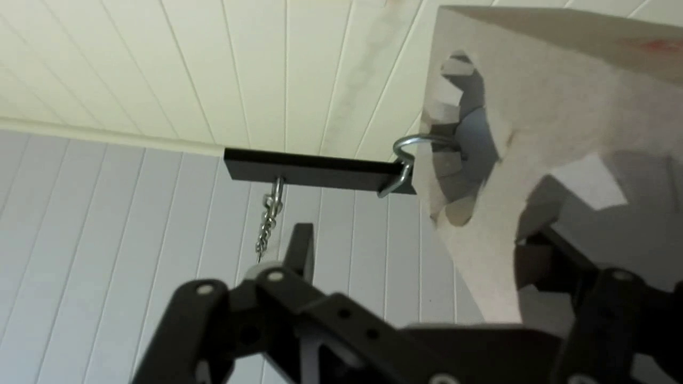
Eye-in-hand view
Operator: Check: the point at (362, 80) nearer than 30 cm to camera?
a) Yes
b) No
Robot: b)
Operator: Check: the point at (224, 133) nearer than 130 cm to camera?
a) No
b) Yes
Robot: b)
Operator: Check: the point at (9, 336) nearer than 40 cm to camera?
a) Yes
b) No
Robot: b)
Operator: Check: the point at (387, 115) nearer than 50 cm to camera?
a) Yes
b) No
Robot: b)
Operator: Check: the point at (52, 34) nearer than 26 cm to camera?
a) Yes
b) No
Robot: b)
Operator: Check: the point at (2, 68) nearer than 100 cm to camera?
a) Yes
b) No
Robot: a)
